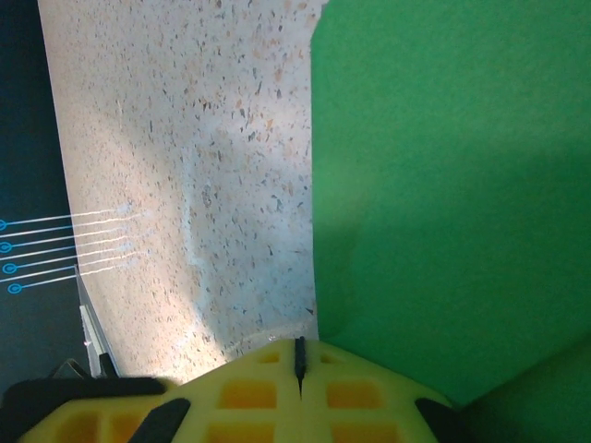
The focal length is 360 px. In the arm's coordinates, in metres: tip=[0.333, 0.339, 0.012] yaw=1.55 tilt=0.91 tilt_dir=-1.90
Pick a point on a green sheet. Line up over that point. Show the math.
Green sheet: at (443, 184)
Where the gripper would land: (317, 352)
Error right in the picture ≈ 0.033 m
Error up in the picture ≈ 0.048 m
Picture right, in the arm's axes = (cos(yaw), sin(yaw)) = (cos(1.55), sin(1.55)) = (0.021, 1.000)
Picture up, in the arm's axes = (-sin(yaw), cos(yaw)) = (-1.000, 0.021)
Move = error right × picture right + error up × picture up = 0.033 × (0.021, 1.000) + 0.048 × (-1.000, 0.021) = (-0.047, 0.034) m
Target = tip + move = (0.333, 0.339) + (-0.047, 0.034) = (0.286, 0.373) m
Distance to move = √((-0.047)² + 0.034²) = 0.058 m
Already lined up (within 0.02 m)? 0.058 ≥ 0.02, so no
